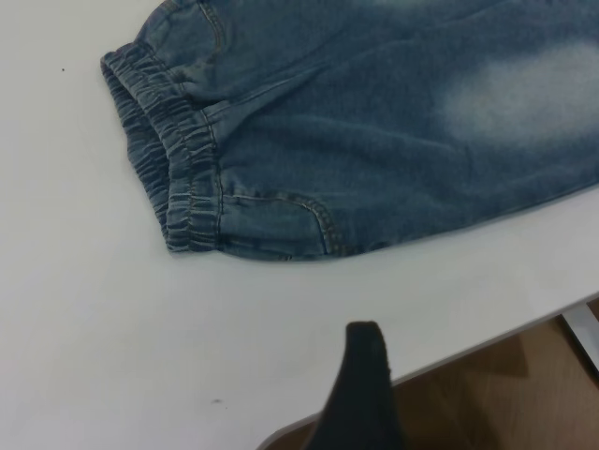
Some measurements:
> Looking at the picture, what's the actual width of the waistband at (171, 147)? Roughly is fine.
8 centimeters
